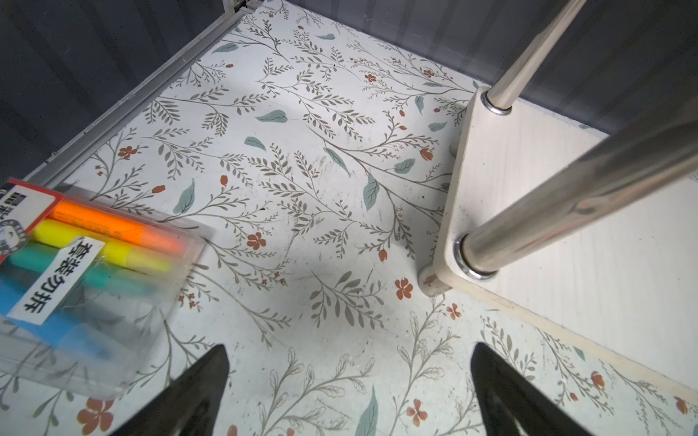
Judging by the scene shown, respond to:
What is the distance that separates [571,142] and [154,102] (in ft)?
1.328

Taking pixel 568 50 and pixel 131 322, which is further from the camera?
pixel 568 50

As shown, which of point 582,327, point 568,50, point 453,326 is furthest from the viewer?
point 568,50

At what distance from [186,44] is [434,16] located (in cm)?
36.4

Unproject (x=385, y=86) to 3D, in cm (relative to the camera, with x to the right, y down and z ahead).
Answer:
(4.8, -16.1, 32.0)

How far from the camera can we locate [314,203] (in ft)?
0.742

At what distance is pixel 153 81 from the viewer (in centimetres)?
31.5

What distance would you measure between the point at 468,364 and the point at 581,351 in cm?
10.9

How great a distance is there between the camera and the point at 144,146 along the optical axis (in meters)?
0.219

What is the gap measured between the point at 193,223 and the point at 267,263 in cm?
6.8

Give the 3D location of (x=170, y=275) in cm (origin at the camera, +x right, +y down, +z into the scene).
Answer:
(-12.3, 3.7, 16.8)

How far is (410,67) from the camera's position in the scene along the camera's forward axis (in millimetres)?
349

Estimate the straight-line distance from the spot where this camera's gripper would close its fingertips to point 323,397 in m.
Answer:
0.094

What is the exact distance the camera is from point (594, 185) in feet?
0.292

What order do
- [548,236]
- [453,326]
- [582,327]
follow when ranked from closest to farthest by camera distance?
[548,236] → [582,327] → [453,326]

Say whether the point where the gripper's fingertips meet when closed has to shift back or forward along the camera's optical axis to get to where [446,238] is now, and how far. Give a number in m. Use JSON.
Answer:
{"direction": "forward", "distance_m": 0.064}

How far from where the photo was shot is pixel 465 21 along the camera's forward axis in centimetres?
35.4

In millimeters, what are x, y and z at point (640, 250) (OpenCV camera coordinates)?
(218, 23, 184)

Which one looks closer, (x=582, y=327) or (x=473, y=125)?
(x=582, y=327)

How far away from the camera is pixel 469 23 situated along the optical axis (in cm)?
35.4

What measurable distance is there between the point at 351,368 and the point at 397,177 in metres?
0.170

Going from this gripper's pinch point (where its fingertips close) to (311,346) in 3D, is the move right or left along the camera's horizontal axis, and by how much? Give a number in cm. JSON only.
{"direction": "left", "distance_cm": 2.7}

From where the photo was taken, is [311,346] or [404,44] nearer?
[311,346]

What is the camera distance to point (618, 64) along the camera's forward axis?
1.102 ft

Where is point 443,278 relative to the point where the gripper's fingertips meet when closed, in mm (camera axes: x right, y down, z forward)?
(61, -15, 62)

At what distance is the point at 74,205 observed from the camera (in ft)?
0.567
